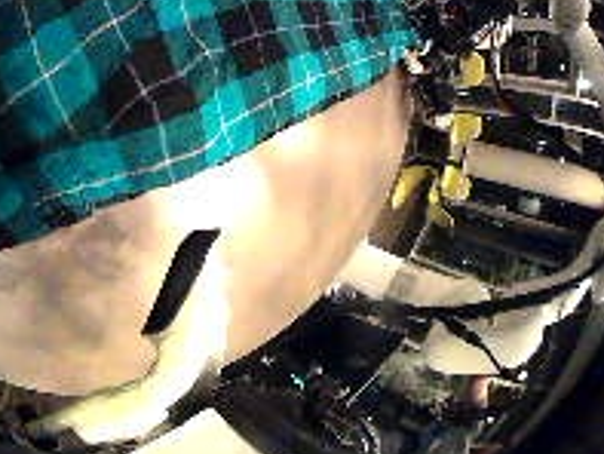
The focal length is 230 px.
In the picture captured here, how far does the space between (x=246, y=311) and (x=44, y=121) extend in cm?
25.0

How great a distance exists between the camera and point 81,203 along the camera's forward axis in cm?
7.8

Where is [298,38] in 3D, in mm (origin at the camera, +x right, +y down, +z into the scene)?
(6, -135, 135)

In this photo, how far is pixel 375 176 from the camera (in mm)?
359

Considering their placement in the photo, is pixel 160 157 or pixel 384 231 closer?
pixel 160 157

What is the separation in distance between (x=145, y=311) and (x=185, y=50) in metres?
0.19

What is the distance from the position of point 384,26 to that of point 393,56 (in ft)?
0.15

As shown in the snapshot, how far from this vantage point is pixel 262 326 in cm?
30.0

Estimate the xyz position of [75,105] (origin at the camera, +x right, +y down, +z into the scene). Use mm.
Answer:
(-96, -43, 58)

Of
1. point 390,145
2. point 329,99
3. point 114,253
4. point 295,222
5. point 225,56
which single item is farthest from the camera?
point 390,145

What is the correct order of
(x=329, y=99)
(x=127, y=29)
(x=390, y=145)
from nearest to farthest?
(x=127, y=29) < (x=329, y=99) < (x=390, y=145)

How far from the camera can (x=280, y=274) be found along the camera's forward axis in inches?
10.63

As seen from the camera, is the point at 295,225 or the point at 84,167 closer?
the point at 84,167

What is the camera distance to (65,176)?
2.59 inches

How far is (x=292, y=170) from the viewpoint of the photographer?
0.689 feet

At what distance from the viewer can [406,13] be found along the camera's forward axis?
267mm

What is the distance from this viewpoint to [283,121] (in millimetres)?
151

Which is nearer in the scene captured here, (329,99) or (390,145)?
(329,99)

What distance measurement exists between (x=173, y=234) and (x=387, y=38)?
34.2cm

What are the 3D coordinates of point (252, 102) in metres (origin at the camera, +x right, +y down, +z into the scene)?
(-0.028, -0.075, 0.126)

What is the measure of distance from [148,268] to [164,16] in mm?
162

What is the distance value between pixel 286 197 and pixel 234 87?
0.12 metres

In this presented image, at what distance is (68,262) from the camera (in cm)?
10.3
